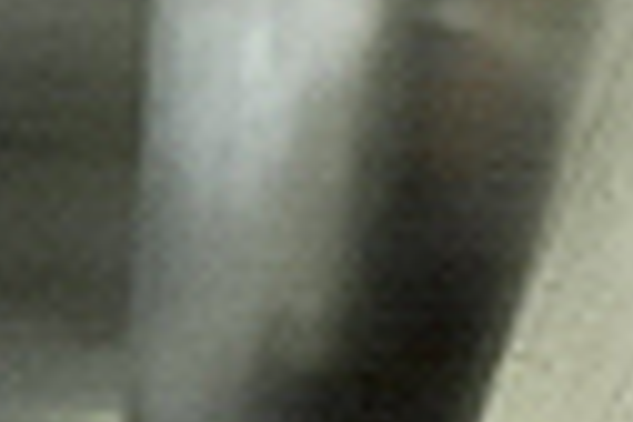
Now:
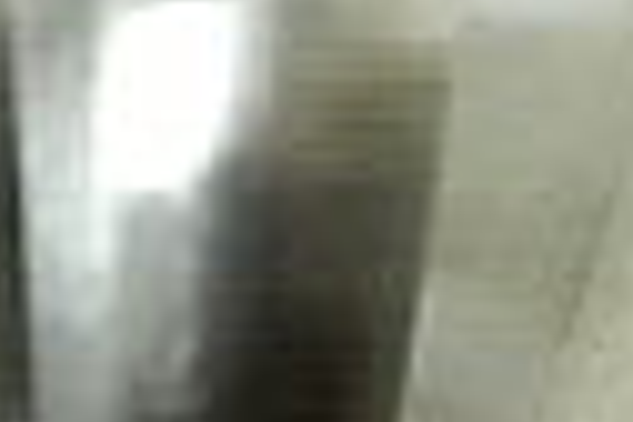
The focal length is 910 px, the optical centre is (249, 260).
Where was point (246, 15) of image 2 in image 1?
moved
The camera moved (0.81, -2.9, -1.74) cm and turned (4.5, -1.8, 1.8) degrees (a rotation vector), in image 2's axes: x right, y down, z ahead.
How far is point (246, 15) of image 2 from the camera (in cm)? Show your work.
Same point in image 1: it moved, so can't triangulate
Estimated depth ≈ 6.8 cm
